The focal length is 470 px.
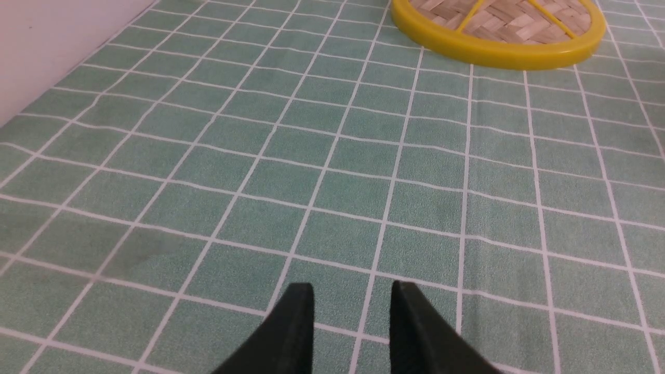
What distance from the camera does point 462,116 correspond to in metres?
0.387

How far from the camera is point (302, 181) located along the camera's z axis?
0.322 metres

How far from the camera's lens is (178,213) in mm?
295

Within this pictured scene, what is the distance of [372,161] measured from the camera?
340mm

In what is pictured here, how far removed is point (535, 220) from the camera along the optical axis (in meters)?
0.306

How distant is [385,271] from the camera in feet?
0.887

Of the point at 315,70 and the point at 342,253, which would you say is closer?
the point at 342,253

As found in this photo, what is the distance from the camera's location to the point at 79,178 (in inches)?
12.29

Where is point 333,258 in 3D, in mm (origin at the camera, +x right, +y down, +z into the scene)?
(-2, 39, 275)

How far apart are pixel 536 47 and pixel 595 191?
6.95 inches

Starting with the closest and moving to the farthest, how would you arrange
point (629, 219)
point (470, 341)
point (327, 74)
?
point (470, 341) < point (629, 219) < point (327, 74)

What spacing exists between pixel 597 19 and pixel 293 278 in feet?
1.411

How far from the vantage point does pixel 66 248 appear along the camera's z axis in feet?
0.889

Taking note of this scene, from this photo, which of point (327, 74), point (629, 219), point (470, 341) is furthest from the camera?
point (327, 74)

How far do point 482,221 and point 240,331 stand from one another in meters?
0.165

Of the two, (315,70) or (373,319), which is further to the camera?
(315,70)

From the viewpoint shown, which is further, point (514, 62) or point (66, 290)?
point (514, 62)

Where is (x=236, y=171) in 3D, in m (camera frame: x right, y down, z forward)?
(-0.070, -0.015, 0.326)

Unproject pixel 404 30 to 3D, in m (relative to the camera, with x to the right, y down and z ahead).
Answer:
(0.069, -0.165, 0.479)

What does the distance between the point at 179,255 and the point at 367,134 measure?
168 millimetres

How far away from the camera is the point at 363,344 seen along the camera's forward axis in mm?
238

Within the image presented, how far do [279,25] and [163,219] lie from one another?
0.281m

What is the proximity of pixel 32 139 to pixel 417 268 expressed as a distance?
0.937 ft
